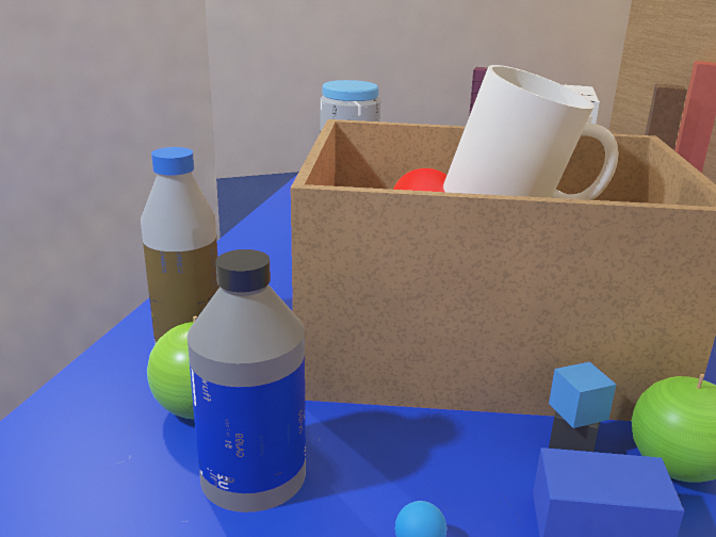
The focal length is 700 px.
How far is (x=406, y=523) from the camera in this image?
39.0 cm

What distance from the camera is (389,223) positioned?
0.47 meters

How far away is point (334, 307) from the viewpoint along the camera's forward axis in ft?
1.64

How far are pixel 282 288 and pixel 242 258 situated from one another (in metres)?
0.31

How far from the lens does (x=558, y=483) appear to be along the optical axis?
15.80 inches

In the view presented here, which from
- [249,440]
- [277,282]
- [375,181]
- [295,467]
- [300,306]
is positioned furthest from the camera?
[277,282]

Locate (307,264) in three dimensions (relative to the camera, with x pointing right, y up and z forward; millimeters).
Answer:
(-35, 3, 486)

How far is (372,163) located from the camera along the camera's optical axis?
650 millimetres

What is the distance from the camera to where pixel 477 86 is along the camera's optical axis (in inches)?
93.31

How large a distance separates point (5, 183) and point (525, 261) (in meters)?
0.54

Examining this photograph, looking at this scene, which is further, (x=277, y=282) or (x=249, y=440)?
(x=277, y=282)

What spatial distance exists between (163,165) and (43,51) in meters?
0.33

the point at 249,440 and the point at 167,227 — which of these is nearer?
the point at 249,440

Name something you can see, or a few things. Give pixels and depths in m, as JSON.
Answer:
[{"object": "cube", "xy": [582, 394], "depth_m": 0.451}, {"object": "box", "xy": [604, 495], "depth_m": 0.392}, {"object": "bottle", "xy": [178, 242], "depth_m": 0.529}, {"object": "mug", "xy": [525, 139], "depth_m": 0.505}]

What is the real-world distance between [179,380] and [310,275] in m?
0.11

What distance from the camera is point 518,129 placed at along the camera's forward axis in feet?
1.65

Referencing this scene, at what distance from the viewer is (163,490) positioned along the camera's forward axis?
1.461 feet

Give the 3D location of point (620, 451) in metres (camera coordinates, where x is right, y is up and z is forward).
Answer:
(0.186, -0.129, 0.487)
